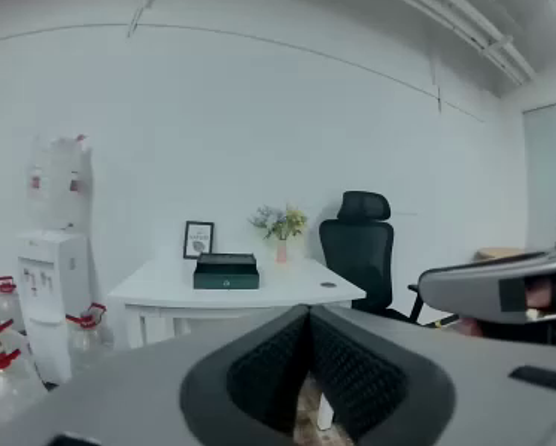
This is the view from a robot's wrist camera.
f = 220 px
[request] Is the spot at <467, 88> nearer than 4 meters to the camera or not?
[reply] yes
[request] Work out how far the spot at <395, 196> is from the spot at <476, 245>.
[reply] Estimated: 1.33 meters.
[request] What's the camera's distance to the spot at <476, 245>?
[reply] That's 1.87 meters.
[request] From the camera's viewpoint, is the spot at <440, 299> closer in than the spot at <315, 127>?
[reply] yes
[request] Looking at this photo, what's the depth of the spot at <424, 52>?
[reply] The camera is 1.53 meters from the spot at <424, 52>.
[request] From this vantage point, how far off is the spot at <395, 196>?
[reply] About 1.55 meters from the camera.
